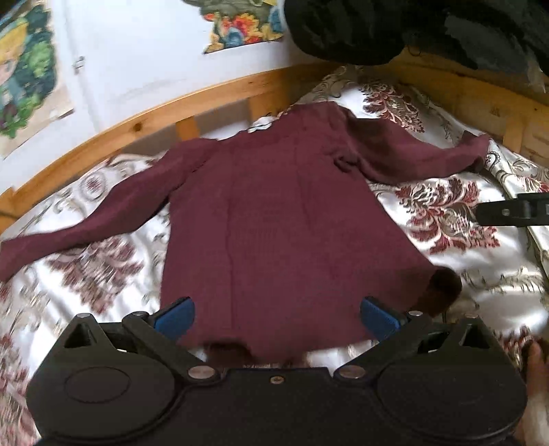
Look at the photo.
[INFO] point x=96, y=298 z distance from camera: 300 mm.
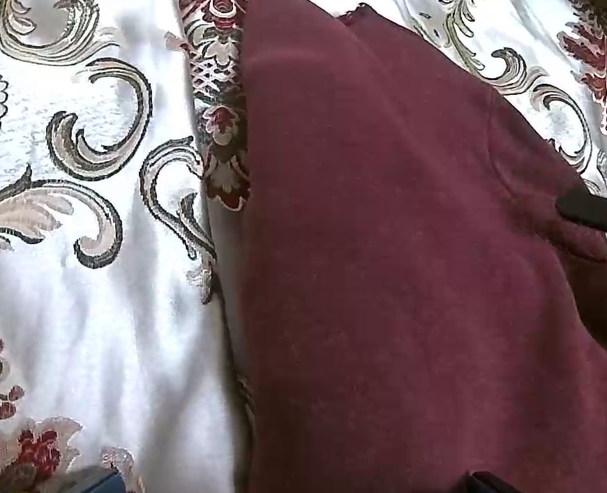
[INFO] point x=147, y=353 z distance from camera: 165 mm.
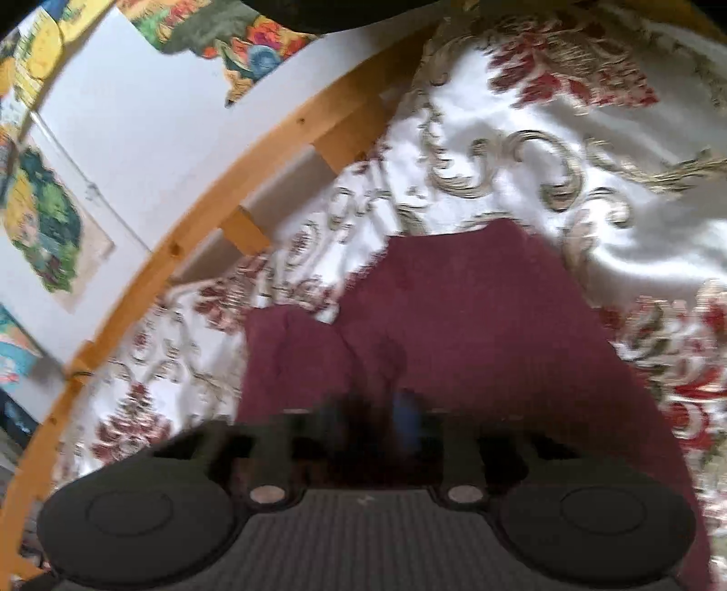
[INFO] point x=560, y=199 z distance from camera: 175 mm.
